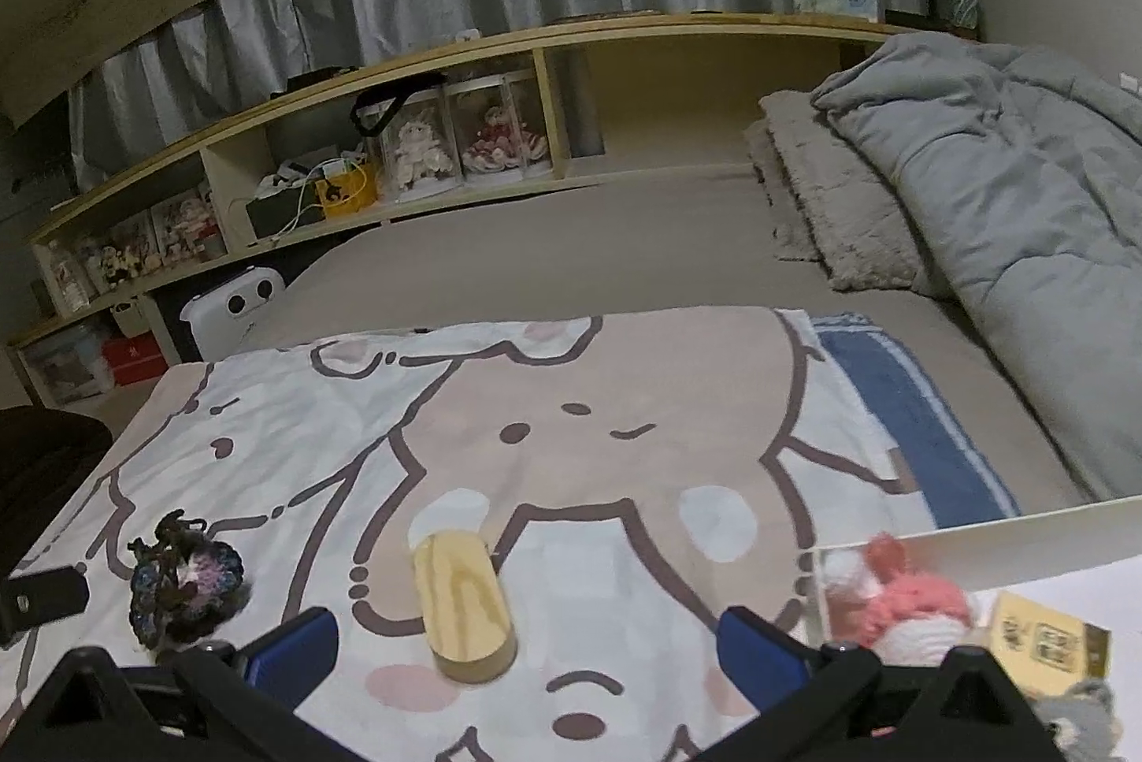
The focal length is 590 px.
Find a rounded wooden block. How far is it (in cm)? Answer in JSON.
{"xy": [464, 614], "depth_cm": 29.0}
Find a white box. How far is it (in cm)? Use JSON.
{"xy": [993, 541], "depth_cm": 22.5}
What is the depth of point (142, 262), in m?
1.195
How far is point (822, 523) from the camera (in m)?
0.307
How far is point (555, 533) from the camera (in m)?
0.346
